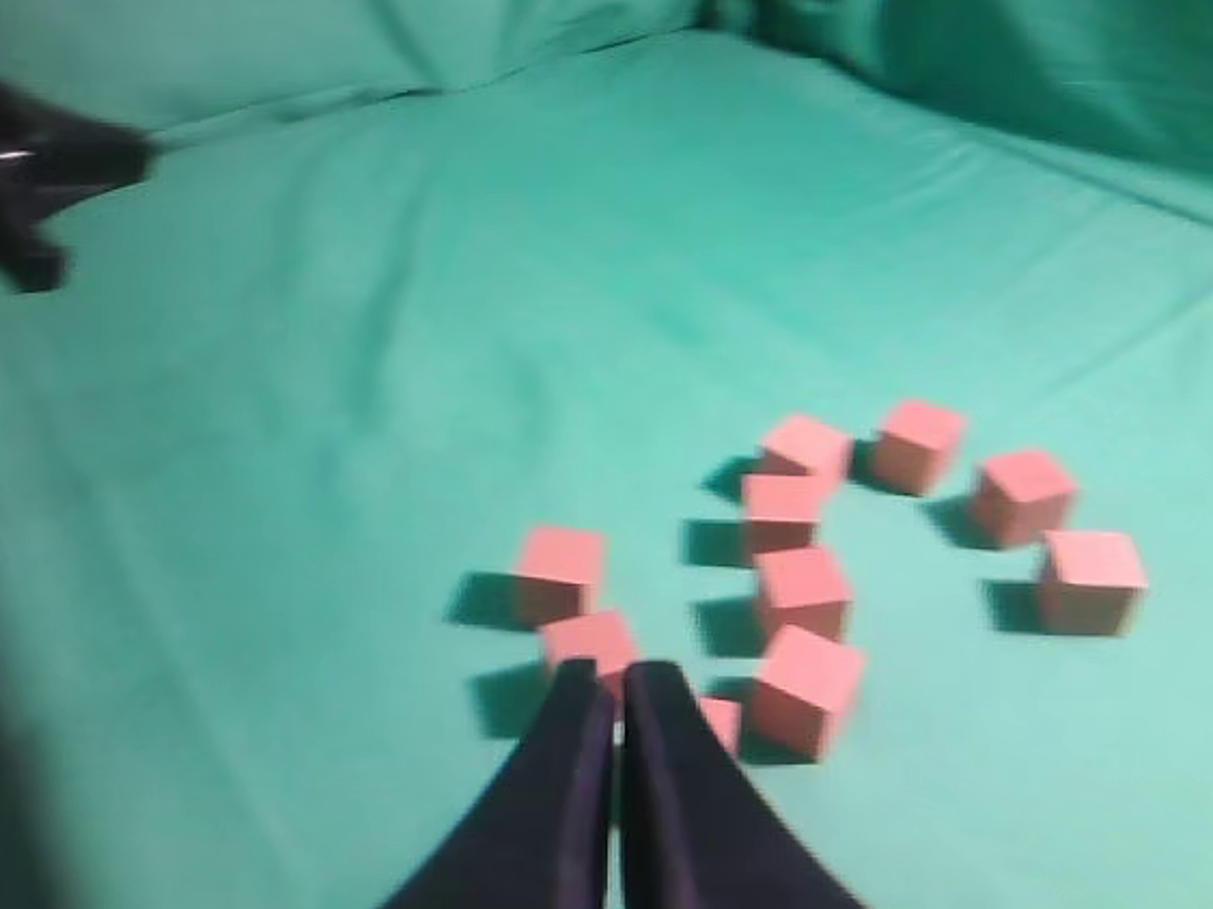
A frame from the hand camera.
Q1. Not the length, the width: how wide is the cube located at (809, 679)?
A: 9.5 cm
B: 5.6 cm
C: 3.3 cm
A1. C

